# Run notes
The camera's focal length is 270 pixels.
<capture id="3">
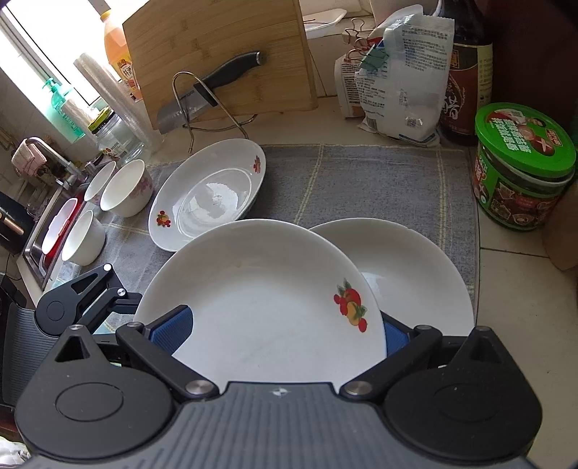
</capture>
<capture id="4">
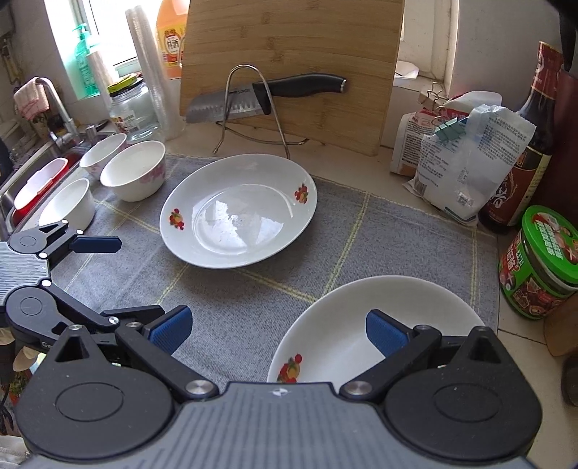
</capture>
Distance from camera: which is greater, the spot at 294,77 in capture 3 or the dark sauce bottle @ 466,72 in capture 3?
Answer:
spot at 294,77 in capture 3
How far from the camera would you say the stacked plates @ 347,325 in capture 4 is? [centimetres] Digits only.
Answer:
20.9
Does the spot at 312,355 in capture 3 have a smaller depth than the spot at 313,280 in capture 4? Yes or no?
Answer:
Yes.
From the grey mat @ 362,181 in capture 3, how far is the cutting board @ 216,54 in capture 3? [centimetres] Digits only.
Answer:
25.3
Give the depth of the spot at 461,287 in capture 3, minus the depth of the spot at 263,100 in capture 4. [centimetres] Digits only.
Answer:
-15.7
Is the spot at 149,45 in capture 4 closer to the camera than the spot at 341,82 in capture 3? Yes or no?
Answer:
No.
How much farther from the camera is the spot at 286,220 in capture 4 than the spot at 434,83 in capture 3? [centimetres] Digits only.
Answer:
10.4
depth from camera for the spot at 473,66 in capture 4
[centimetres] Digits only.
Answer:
21.6
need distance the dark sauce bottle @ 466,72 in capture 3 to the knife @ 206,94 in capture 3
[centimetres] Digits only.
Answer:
32.3
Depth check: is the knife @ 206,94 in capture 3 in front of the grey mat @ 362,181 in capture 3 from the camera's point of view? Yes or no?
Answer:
No.
